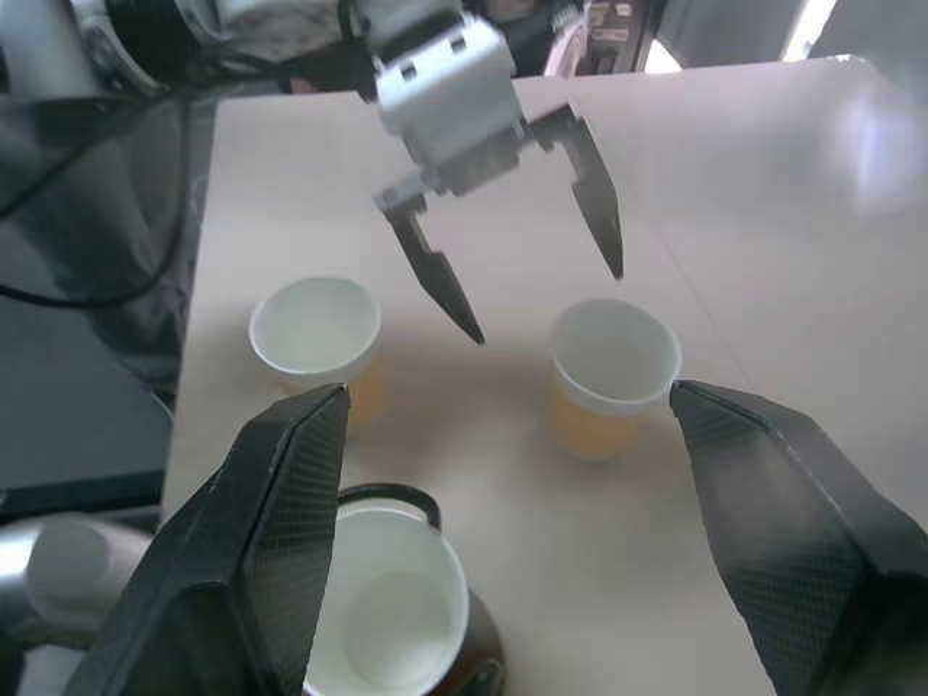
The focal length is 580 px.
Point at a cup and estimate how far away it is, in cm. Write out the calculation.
Pixel: (616, 358)
Edge pixels: (613, 455), (617, 300)
Size in pixels = √((617 − 613)² + (455 − 300)²) = 155 px
Real size ≈ 9.4 cm
Depth = focal length × real size / size in pixels = 580 × 9.4 / 155 = 35.2 cm
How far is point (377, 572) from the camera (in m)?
0.314
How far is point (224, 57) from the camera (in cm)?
25.8
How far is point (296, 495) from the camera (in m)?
0.074
